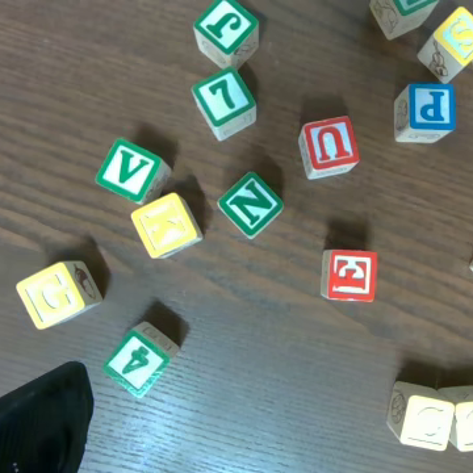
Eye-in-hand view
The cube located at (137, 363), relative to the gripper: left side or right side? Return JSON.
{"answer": "left"}

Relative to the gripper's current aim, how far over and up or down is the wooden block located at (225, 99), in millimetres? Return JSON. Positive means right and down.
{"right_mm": -41, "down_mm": -34}

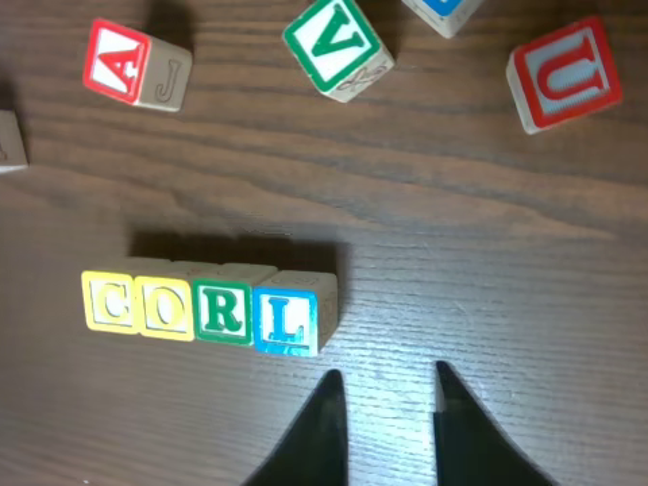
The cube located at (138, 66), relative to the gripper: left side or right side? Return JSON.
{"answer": "left"}

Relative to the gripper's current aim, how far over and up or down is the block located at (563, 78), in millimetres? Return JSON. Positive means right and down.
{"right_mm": 64, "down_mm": -60}

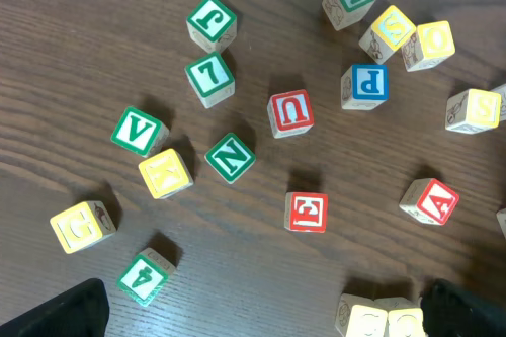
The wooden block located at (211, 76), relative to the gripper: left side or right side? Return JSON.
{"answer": "left"}

